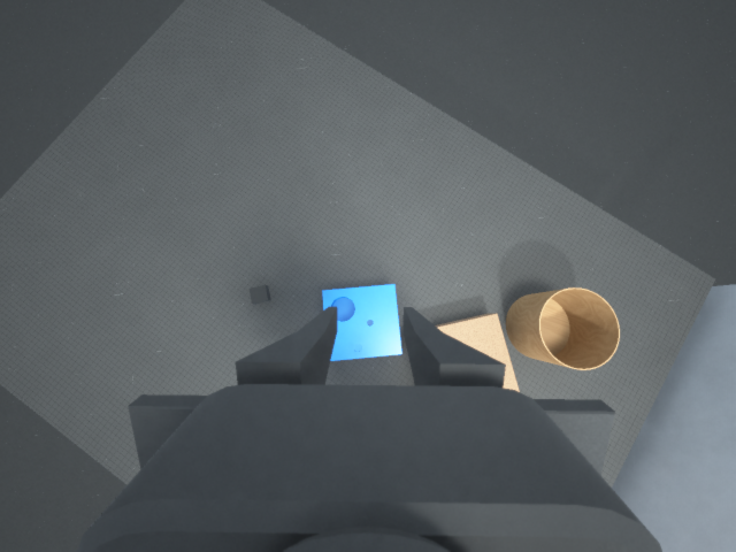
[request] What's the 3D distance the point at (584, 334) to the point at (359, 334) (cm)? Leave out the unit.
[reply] 35.8
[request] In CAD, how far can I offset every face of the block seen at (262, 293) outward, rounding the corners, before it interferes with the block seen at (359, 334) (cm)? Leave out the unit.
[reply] 9.5
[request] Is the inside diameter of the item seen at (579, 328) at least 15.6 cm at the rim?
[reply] No
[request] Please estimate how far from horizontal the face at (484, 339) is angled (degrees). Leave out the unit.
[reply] 0
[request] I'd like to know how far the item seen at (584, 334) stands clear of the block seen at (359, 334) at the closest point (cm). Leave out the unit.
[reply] 18.7
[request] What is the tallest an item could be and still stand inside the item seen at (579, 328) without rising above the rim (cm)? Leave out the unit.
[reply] 9.4
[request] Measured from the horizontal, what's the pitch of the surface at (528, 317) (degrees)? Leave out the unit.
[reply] 89
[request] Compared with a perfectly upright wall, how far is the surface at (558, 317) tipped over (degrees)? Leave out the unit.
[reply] 90
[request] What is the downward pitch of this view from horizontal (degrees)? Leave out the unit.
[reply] 82
